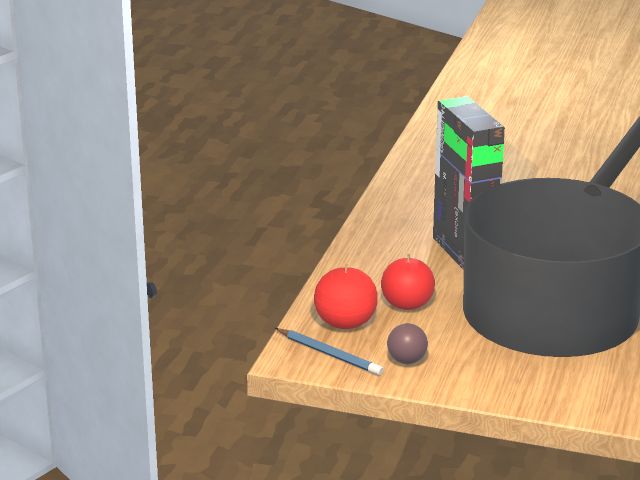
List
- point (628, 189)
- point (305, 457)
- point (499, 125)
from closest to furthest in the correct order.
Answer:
point (499, 125)
point (628, 189)
point (305, 457)

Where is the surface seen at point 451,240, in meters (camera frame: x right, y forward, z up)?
(0.154, 1.919, -0.001)

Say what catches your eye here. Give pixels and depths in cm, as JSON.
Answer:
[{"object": "ball", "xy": [407, 343], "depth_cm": 169.7}, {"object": "pot", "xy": [555, 290], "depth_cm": 169.6}]

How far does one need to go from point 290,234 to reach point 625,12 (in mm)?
1448

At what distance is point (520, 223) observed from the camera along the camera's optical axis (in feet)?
6.14

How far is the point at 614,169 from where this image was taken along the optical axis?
1865mm

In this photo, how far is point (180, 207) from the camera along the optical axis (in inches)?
160.34

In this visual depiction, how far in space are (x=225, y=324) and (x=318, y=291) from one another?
1.82 meters

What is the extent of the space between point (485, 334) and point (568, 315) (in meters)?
0.10

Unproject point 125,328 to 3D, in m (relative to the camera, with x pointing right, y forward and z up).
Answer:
(-0.317, 2.683, -0.144)

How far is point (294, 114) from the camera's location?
4578 mm

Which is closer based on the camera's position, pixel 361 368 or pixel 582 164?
pixel 361 368

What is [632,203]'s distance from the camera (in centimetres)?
180.4

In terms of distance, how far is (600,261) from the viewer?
66.29 inches

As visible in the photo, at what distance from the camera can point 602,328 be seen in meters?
1.73

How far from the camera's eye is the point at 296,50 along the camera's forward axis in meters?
5.01

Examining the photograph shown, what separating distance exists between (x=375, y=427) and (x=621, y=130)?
1.15m
